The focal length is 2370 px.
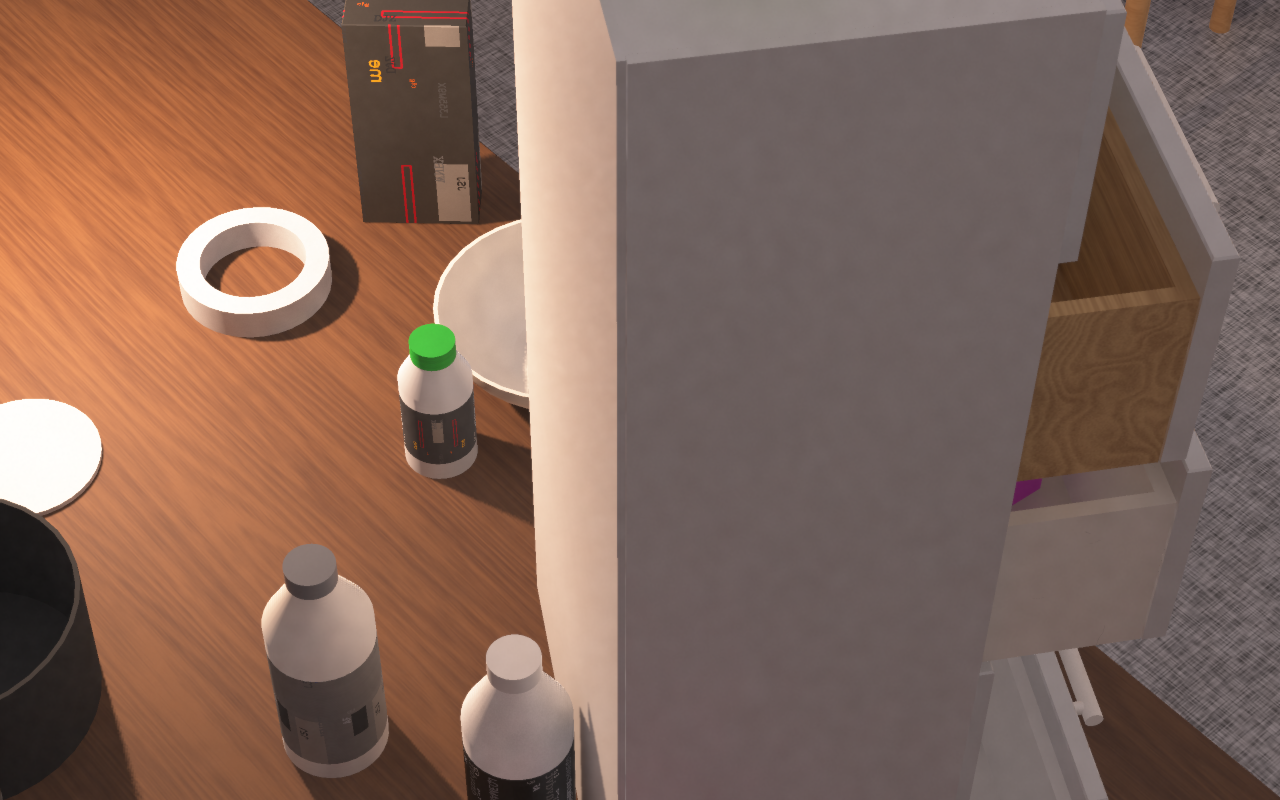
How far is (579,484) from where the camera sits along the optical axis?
1152 mm

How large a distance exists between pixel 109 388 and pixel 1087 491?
747 mm

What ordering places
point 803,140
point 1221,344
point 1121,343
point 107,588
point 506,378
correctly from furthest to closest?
point 1221,344 → point 506,378 → point 107,588 → point 1121,343 → point 803,140

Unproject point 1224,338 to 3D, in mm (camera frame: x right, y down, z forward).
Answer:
(692, -73, 2803)

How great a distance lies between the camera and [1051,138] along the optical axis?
0.881 meters

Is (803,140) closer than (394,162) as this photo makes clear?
Yes

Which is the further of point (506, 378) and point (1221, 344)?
point (1221, 344)

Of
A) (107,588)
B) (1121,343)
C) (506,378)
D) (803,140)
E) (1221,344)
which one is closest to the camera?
(803,140)

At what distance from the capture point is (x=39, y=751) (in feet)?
4.614

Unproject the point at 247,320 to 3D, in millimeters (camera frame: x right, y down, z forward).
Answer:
(-275, -56, 1660)

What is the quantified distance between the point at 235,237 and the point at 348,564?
12.17 inches

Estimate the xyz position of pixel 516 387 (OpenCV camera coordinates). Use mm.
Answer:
(-85, -9, 1634)

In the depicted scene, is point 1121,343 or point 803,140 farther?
point 1121,343

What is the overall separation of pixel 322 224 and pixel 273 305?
112mm

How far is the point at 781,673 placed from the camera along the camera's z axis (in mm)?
1107

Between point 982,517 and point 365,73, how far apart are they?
744mm

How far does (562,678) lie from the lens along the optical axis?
141.6cm

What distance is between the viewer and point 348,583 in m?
1.358

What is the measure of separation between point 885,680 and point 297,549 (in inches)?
14.75

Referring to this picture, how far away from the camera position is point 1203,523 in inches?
102.89

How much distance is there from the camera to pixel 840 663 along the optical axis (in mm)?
1110

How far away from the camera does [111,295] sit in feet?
5.576

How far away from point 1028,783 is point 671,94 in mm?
642
